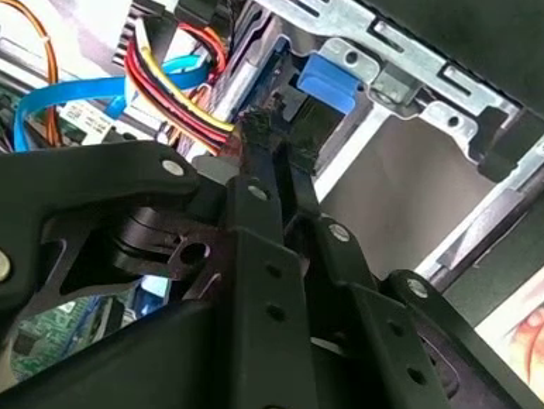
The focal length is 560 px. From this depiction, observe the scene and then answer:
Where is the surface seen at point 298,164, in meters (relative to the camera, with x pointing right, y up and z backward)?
(0.007, 0.010, -0.147)

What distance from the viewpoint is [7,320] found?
0.216 ft

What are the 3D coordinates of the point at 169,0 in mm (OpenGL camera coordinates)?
(-54, 109, -293)

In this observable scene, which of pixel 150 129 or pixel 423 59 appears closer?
pixel 423 59

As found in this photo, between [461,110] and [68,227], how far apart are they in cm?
11.7

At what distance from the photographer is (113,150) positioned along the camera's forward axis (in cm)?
10.6

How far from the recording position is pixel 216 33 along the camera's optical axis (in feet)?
0.699

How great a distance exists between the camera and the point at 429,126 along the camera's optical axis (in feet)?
0.850

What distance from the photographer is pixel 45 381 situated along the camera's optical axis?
64 mm

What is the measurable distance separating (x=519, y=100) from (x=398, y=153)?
0.433 feet

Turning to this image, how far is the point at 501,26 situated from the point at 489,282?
7.7cm

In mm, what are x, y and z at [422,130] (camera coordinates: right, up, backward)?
(69, 34, -265)

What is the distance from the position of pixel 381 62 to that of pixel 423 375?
0.305 feet

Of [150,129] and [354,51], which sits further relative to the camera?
[150,129]

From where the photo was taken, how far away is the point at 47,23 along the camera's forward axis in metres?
0.297

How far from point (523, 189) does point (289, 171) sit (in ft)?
0.230

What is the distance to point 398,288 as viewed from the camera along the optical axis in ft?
0.391

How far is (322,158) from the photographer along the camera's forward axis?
177mm

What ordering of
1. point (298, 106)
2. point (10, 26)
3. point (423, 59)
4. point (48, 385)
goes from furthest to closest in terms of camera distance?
1. point (10, 26)
2. point (298, 106)
3. point (423, 59)
4. point (48, 385)

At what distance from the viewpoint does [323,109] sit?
167 mm

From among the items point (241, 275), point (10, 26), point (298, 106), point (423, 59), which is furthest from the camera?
point (10, 26)

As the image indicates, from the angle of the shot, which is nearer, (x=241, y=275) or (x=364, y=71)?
(x=241, y=275)

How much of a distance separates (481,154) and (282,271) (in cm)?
9.1
